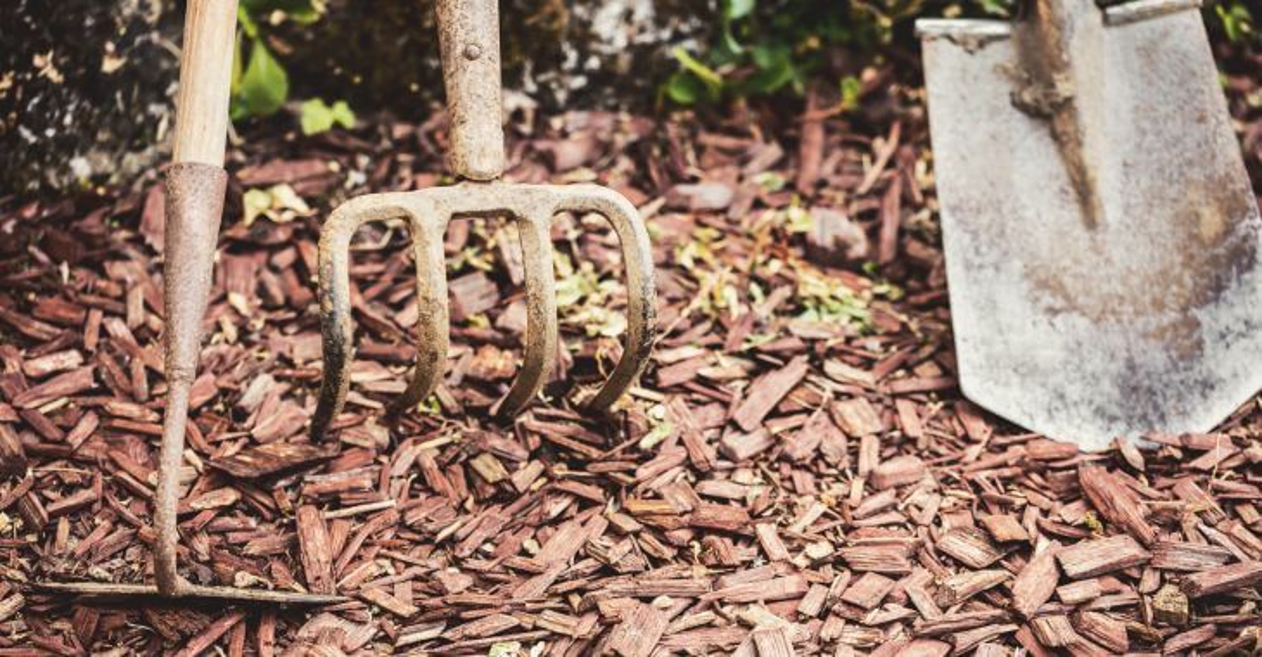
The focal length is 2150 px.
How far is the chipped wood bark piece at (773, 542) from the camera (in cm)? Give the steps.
Endpoints: (761, 522), (782, 561)
Physical size ~ 2.3 cm
Size in pixels = sqrt((782 - 761)**2 + (561 - 522)**2) = 44 px
Distance = focal length * physical size / size in pixels = 2150 * 2.3 / 44 = 112.4 cm
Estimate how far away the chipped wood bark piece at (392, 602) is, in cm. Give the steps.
Endpoints: (361, 589), (415, 614)
Physical size ~ 2.9 cm
Size in pixels = sqrt((415 - 361)**2 + (614 - 589)**2) = 60 px
Distance = focal length * physical size / size in pixels = 2150 * 2.9 / 60 = 103.9 cm
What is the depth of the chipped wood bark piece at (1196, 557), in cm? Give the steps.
Endpoints: (1151, 556), (1231, 558)
Physical size ~ 4.1 cm
Size in pixels = sqrt((1231 - 1151)**2 + (558 - 556)**2) = 80 px
Distance = focal length * physical size / size in pixels = 2150 * 4.1 / 80 = 110.2 cm
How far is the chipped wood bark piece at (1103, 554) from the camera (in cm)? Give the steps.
Endpoints: (1059, 567), (1142, 546)
Physical size ~ 4.3 cm
Size in pixels = sqrt((1142 - 1059)**2 + (567 - 546)**2) = 86 px
Distance = focal length * physical size / size in pixels = 2150 * 4.3 / 86 = 107.5 cm
